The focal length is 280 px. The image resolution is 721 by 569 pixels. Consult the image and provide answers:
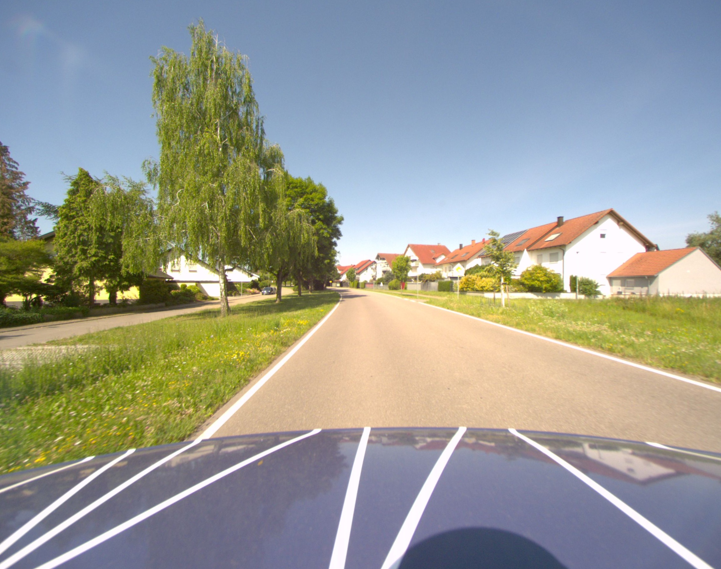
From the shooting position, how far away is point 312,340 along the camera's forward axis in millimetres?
8441

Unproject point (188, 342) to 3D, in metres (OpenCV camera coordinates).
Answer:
(-4.61, 1.58, 7.70)

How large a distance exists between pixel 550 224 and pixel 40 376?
50.0 meters

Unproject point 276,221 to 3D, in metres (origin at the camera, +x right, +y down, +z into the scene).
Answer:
(-5.34, -4.04, 18.24)

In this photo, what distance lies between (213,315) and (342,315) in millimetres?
10342

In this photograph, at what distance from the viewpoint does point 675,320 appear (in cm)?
1796

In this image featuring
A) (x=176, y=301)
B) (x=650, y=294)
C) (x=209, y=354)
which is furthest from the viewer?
(x=176, y=301)

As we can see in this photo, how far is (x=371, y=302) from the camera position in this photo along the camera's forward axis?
2441 cm

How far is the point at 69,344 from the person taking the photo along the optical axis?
38.8 ft

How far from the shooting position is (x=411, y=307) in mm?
18394

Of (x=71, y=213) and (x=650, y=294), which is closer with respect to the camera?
(x=71, y=213)

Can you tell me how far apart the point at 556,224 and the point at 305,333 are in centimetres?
4271

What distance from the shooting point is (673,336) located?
12772mm

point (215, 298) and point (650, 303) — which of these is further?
point (215, 298)

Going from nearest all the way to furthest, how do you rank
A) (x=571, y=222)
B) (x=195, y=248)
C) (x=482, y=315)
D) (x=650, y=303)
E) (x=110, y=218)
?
(x=482, y=315), (x=195, y=248), (x=110, y=218), (x=650, y=303), (x=571, y=222)

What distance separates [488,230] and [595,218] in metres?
27.8

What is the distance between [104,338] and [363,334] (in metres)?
11.9

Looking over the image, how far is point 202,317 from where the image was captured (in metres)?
18.9

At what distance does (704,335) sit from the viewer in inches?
558

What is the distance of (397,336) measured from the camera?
8.72 metres

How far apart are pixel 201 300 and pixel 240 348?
34.1m

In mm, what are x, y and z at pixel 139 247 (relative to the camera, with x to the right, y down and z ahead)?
(-11114, -1841, 14568)
